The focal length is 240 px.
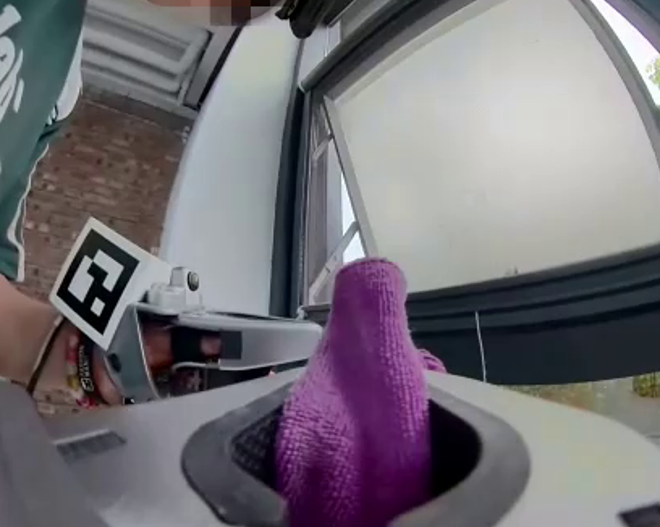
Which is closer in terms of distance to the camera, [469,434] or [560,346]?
[469,434]

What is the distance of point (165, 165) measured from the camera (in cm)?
146.6

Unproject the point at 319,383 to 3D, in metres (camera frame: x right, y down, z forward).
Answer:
(-0.004, 0.042, 0.082)

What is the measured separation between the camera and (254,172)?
2.041 ft

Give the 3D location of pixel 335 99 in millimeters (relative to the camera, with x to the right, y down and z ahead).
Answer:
(8, -590, 772)

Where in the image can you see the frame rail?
(620,291)

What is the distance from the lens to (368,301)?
8.8cm

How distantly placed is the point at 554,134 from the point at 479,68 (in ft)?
0.850

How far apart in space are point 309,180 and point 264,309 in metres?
0.365

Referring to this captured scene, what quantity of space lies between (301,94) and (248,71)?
0.651 ft

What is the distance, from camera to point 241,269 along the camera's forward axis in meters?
0.554

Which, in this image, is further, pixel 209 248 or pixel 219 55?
pixel 219 55

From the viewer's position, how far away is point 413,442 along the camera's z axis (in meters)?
0.065

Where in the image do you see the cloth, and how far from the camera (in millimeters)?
[356, 387], 79 millimeters

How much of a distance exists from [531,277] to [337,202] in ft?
1.942

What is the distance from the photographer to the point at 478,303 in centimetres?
27.1

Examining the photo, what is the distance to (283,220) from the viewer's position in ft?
2.058

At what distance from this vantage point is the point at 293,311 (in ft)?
1.860

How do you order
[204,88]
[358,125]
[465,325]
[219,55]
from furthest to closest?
[204,88] → [219,55] → [358,125] → [465,325]
